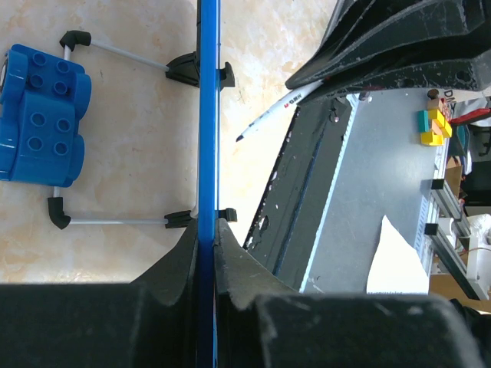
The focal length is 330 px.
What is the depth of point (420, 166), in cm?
77.7
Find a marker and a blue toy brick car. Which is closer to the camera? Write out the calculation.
Marker: at (287, 103), depth: about 25.4 cm
Blue toy brick car: at (45, 82), depth: about 23.0 cm
Depths: 23.0 < 25.4
Closer: blue toy brick car
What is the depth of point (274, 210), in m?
0.424
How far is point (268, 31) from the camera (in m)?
0.436
